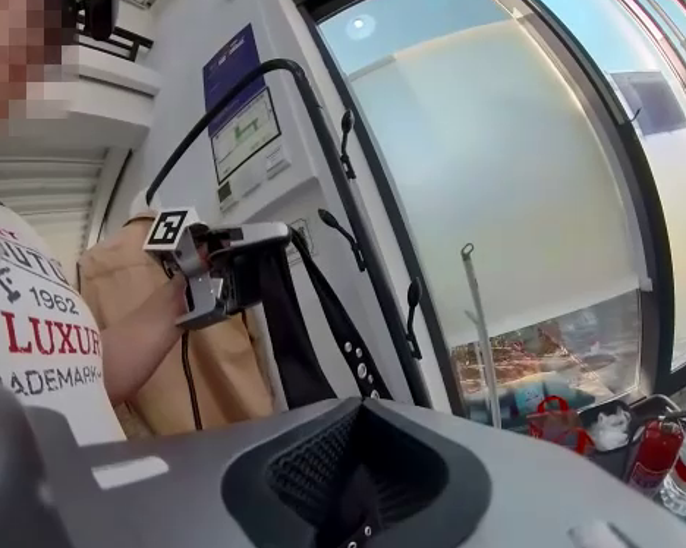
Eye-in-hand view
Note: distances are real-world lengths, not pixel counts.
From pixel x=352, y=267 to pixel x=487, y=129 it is 0.75 m.
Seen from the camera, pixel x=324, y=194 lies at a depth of 0.57 m.
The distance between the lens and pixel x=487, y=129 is 0.66 m.
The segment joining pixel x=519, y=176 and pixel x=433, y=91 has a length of 0.49 m.
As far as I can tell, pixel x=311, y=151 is 0.56 m from the camera.
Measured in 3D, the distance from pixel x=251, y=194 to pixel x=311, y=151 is 0.23 m.
